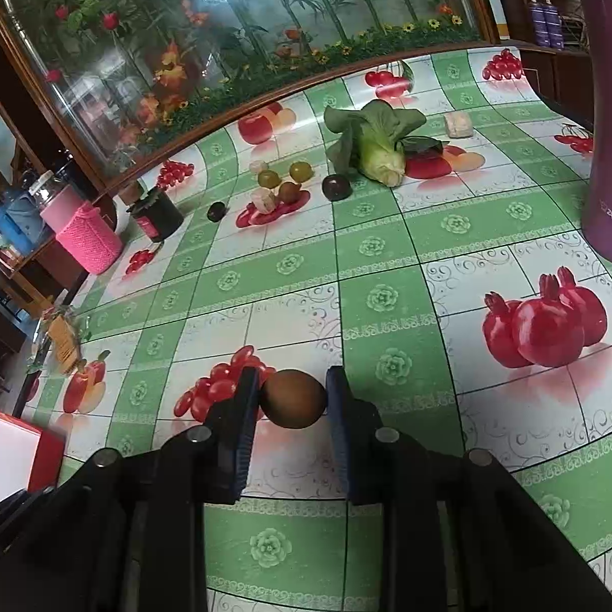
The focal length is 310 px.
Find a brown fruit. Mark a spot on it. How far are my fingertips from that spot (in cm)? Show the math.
Where the fingertips would meet: at (292, 384), depth ~ 12.9 cm
Brown fruit: at (292, 397), depth ~ 11.1 cm
Forward = object depth - fingertip depth = 11.1 - 12.9 = -1.8 cm
Right of the fingertips ~ 0.0 cm
Down from the fingertips ~ 0.0 cm
Straight-line distance = sqrt(forward**2 + right**2 + down**2) = sqrt((-1.8)**2 + 0.0**2 + 0.0**2) = 1.8 cm
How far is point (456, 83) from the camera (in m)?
0.318
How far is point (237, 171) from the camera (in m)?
0.438
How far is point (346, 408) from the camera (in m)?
0.092
